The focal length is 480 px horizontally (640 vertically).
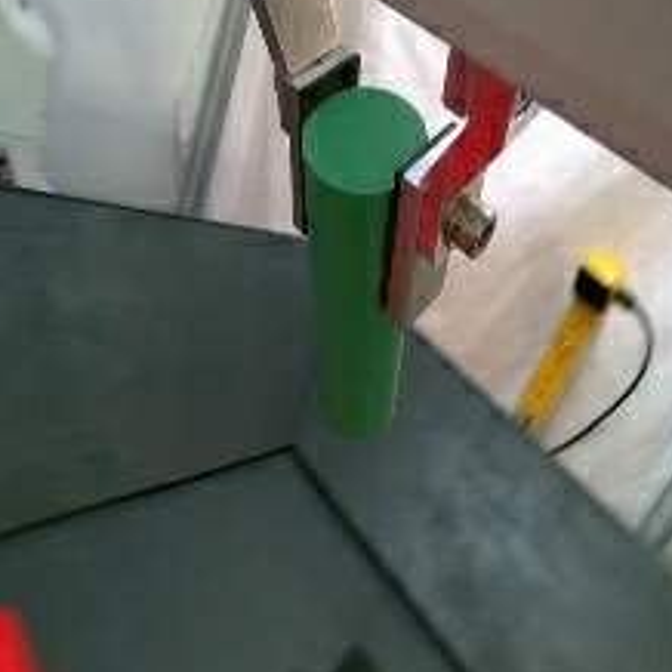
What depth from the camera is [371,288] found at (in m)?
0.135

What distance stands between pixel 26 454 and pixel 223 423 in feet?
0.641

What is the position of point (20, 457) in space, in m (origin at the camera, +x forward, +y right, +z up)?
(0.376, -0.250, -0.072)

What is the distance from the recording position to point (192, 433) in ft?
1.639

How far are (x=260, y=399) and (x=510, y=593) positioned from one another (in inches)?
12.52

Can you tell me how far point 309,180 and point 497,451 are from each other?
0.502m

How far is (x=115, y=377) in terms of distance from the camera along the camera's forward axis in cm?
44.3

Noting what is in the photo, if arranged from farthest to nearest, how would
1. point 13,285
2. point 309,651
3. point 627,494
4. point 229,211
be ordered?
point 229,211, point 627,494, point 309,651, point 13,285

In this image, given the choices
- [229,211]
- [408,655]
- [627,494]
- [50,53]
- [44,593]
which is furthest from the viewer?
[229,211]

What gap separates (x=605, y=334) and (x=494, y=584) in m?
0.282

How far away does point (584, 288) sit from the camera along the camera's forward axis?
0.563 metres

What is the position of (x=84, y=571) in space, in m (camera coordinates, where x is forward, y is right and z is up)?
(0.377, -0.200, -0.141)

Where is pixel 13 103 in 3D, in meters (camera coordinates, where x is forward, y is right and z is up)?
(0.506, -0.340, 0.185)

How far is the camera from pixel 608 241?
1.952 ft

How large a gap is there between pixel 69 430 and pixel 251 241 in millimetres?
265

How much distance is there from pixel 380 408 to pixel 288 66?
0.093 meters

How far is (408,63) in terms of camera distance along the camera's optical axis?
0.746 meters

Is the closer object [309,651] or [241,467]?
[309,651]

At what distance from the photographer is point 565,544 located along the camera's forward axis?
511 millimetres

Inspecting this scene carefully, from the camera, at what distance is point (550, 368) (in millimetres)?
606

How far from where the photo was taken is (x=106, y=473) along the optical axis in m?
0.427

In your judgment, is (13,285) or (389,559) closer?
(13,285)

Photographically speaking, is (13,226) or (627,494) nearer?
(13,226)
